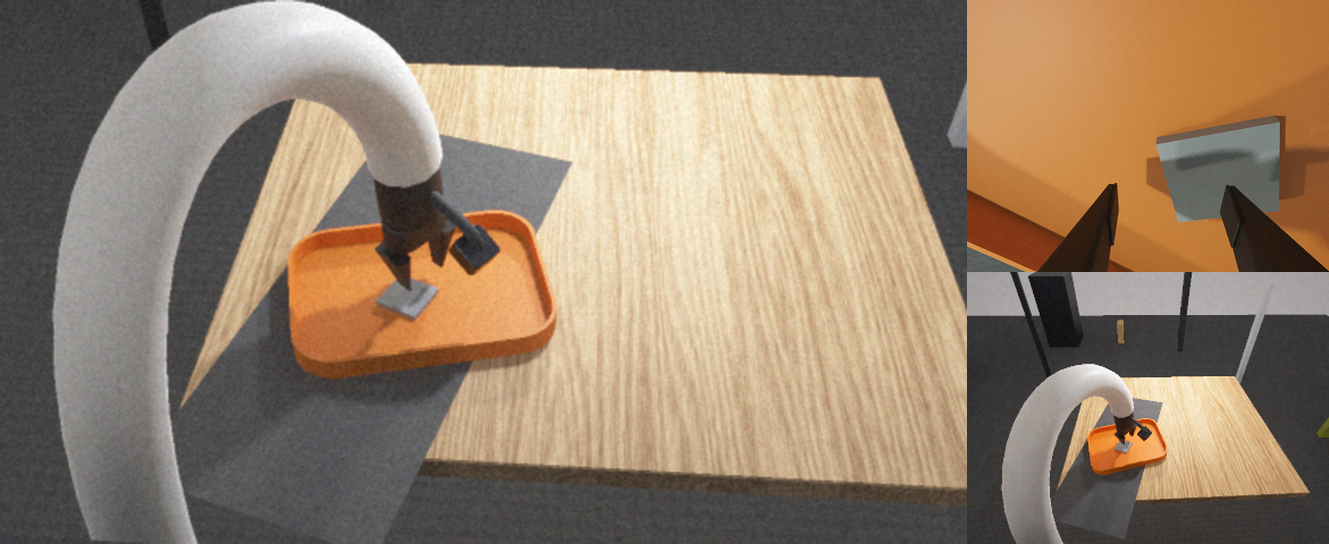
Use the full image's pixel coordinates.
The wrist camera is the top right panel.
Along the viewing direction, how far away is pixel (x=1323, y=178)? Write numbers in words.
Twelve centimetres.
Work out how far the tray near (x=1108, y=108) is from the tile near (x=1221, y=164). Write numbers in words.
Six centimetres.
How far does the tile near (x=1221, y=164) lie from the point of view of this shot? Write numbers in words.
Eleven centimetres.
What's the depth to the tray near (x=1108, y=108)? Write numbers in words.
Eleven centimetres.
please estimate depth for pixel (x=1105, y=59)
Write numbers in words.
Ten centimetres.
